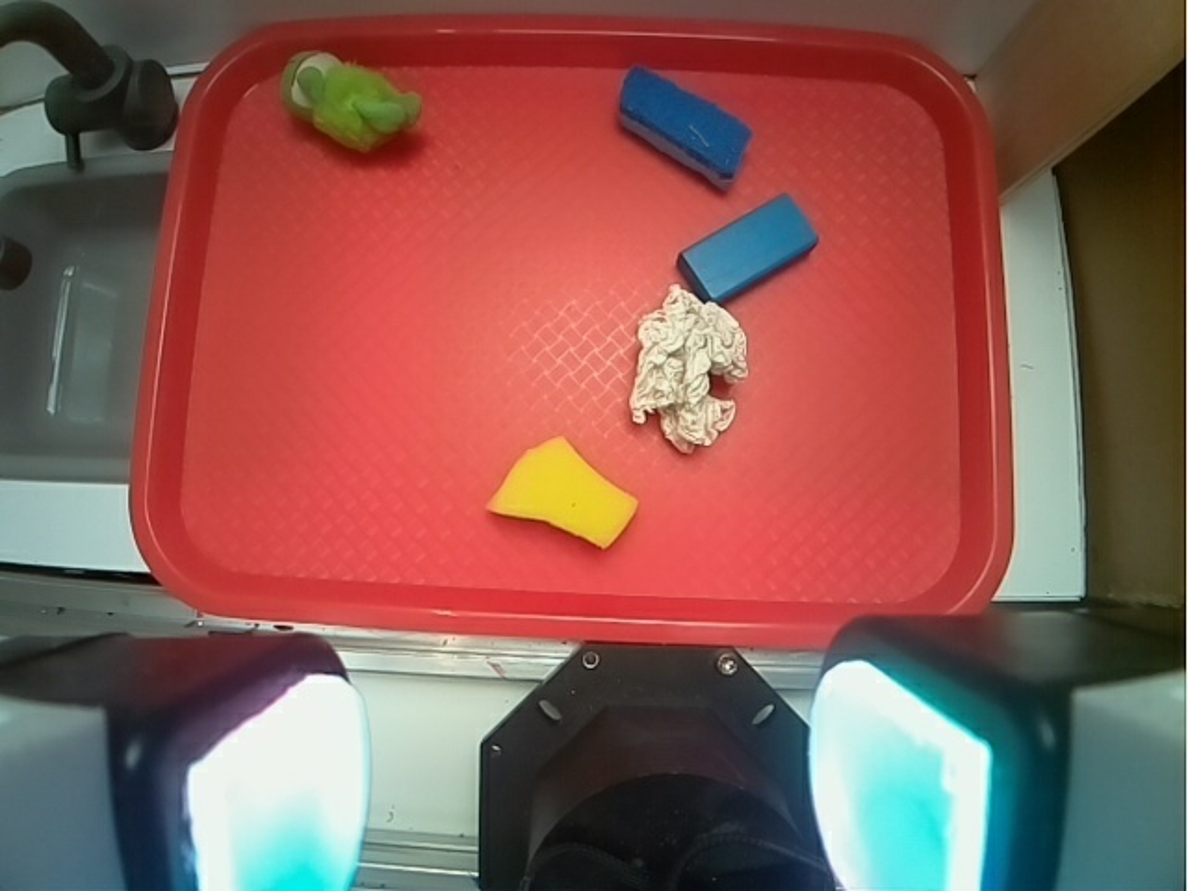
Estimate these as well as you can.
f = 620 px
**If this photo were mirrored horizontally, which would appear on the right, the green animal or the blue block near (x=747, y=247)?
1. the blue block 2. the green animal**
2. the green animal

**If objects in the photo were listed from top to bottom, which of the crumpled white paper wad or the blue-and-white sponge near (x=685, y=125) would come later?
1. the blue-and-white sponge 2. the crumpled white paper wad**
2. the crumpled white paper wad

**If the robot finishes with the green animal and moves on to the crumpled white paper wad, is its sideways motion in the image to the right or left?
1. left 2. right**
2. right

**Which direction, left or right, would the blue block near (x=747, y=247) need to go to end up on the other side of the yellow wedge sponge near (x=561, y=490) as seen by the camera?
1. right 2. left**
2. left

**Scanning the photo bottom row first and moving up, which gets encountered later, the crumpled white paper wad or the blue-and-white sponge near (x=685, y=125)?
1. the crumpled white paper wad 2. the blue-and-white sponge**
2. the blue-and-white sponge

